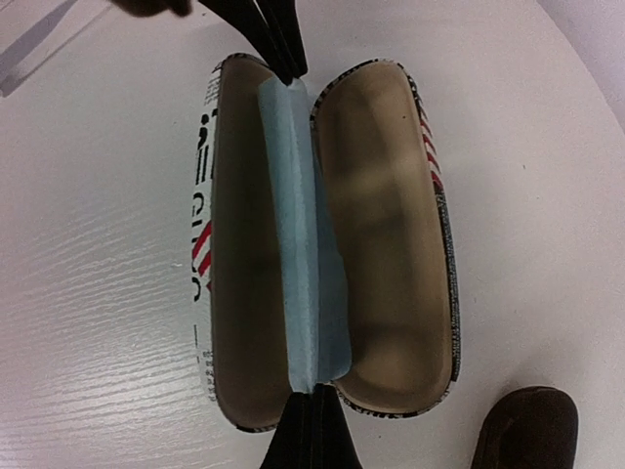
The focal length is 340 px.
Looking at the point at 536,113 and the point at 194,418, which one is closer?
the point at 194,418

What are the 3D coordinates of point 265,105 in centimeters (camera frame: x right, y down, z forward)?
(-1.7, -5.4, 13.3)

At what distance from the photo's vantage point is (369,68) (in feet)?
0.475

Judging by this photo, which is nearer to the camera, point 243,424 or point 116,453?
point 243,424

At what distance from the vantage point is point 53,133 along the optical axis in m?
0.162

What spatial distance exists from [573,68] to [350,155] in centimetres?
29.8

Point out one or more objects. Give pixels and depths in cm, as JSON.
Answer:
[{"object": "case", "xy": [391, 244], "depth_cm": 13.5}, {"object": "cloth", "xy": [303, 225], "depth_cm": 10.7}]

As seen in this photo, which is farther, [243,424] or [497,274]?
[497,274]

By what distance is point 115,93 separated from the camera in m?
0.172

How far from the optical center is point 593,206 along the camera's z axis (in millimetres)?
196

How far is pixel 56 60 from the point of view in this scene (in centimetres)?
17.5

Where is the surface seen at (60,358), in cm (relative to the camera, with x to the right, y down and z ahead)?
(-12.7, 6.3, 13.4)

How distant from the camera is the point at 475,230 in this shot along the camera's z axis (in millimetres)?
176

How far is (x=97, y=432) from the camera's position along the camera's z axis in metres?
0.127

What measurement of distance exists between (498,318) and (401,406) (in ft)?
0.300

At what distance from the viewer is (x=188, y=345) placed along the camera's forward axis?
0.476 ft

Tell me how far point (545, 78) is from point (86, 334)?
385 mm

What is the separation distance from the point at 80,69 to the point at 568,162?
0.364 metres
